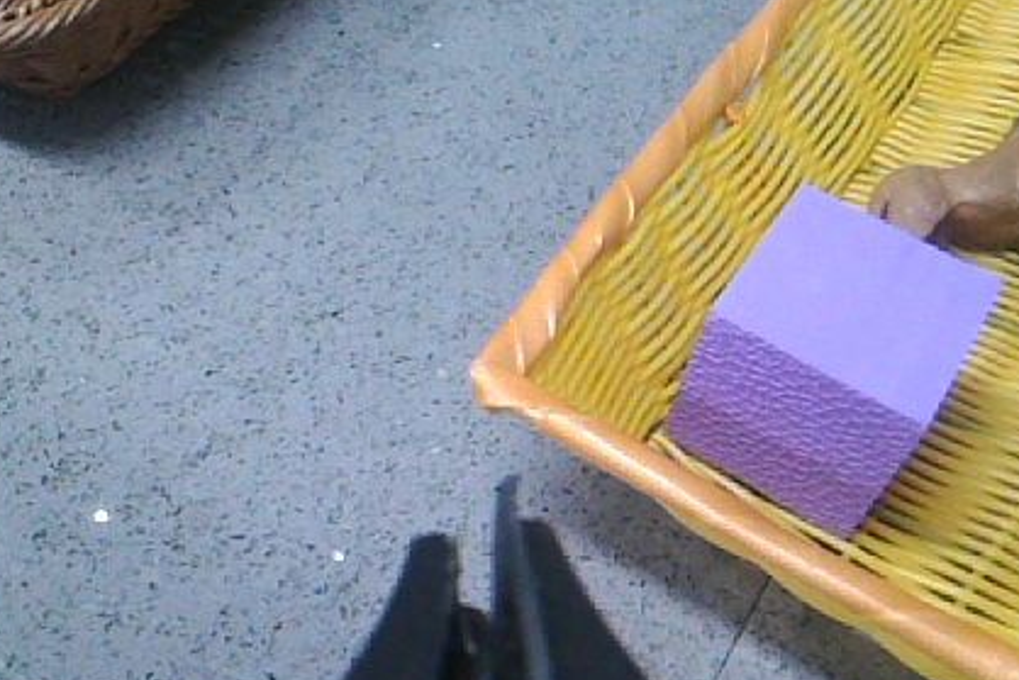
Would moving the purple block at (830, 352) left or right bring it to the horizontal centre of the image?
left
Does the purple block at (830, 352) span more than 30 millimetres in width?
yes
